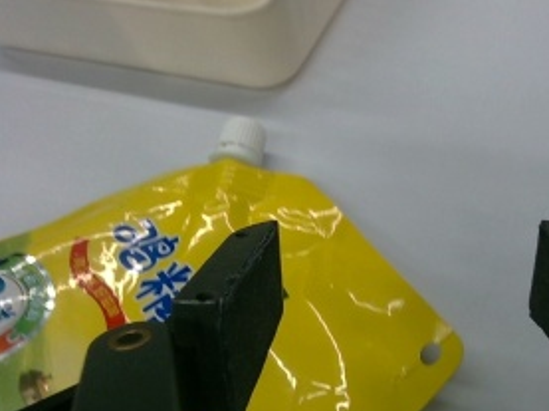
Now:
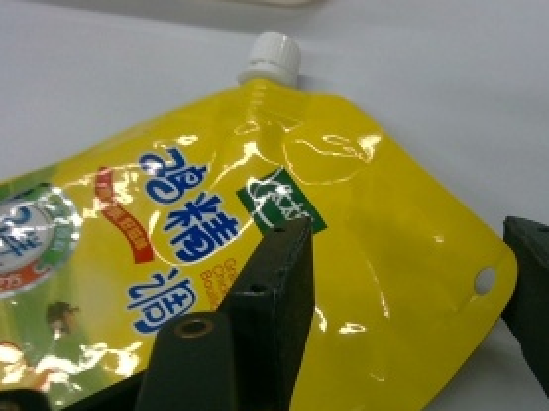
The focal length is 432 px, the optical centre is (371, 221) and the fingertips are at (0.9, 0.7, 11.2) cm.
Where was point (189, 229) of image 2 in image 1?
[161, 297]
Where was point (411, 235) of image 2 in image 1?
[364, 306]
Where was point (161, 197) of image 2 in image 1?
[134, 266]
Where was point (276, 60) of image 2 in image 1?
[244, 143]
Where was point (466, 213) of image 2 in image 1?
[413, 294]
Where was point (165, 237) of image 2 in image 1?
[137, 305]
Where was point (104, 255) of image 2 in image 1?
[77, 323]
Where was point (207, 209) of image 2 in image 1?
[178, 278]
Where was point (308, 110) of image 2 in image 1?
[272, 187]
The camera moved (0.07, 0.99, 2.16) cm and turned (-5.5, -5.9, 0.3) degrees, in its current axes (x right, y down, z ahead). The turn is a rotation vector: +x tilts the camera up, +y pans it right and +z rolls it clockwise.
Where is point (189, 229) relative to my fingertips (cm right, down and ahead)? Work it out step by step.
Same point in image 1: (161, 297)
Lens distortion: small
Corrected for the turn = (161, 297) rotated by (5.5, 5.9, -0.3) degrees = (216, 253)
Disparity in x = 216 - 189 = 27 px
Pixels from centre = 216 - 371 = -155 px
Depth = (focal length × move right - pixels from centre × move ahead) / disparity = (432 × 0.07 - (-155) × 2.16) / 27 = (30.24 - (-334.8)) / 27 = 365.04 / 27 = 13.5 cm
Right of the camera = (x - centre x) × depth / focal length = (189 - 371) × 13.5 / 432 = -5.7 cm
Down from the camera = (y - centre y) × depth / focal length = (229 - 221) × 13.5 / 432 = 0.2 cm
From the fingertips = (right, down, depth) - fingertips = (-5.7, 0.2, 13.5) - (0.9, 0.7, 11.2) = (-6.6, -0.5, 2.3) cm
Between the fingers? no
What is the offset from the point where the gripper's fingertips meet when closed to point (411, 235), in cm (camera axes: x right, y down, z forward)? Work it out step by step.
Same point in image 1: (364, 306)
Lens distortion: small
Corrected for the turn = (364, 306) rotated by (5.5, 5.9, -0.3) degrees = (409, 264)
Disparity in y = 264 - 235 = 29 px
Pixels from centre = 264 - 221 = 43 px
Depth = (focal length × move down - pixels from centre × move ahead) / disparity = (432 × 0.99 - 43 × 2.16) / 29 = (427.68 - 92.88) / 29 = 334.8 / 29 = 11.5 cm
Right of the camera = (x - centre x) × depth / focal length = (411 - 371) × 11.5 / 432 = 1.1 cm
Down from the camera = (y - centre y) × depth / focal length = (235 - 221) × 11.5 / 432 = 0.4 cm
From the fingertips = (right, down, depth) - fingertips = (1.1, 0.4, 11.5) - (0.9, 0.7, 11.2) = (0.2, -0.3, 0.3) cm
Between the fingers? yes
